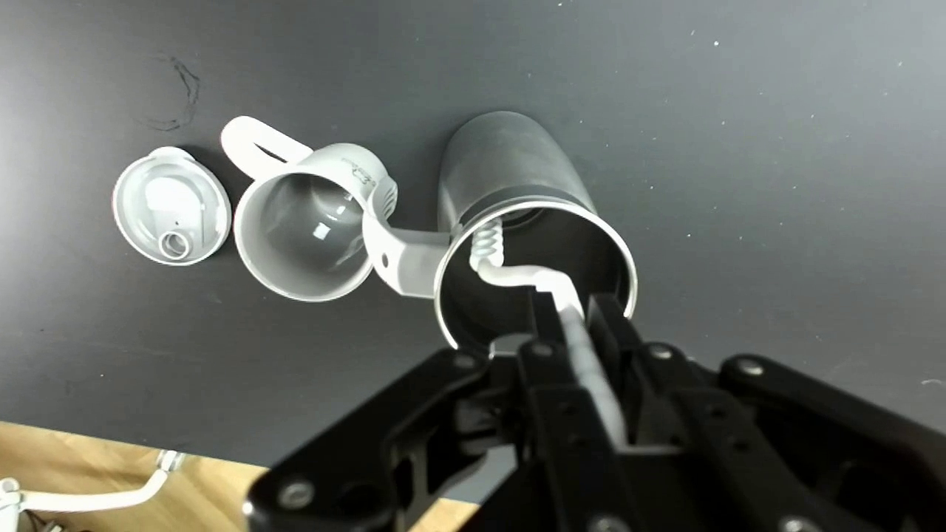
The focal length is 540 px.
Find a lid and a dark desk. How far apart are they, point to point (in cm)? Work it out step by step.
Lid: at (172, 203), depth ≈ 42.7 cm
Dark desk: at (775, 222), depth ≈ 46.1 cm
Gap across the image ≈ 49.3 cm
Depth gap = 46.1 − 42.7 = 3.4 cm
Distance = √(gap across the image² + depth gap²) = √(49.3² + 3.4²) = 49.4 cm
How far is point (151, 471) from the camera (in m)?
1.449
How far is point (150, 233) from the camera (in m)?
0.433
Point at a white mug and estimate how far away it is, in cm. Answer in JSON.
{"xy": [304, 222], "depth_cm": 38.0}
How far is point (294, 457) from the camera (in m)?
0.091
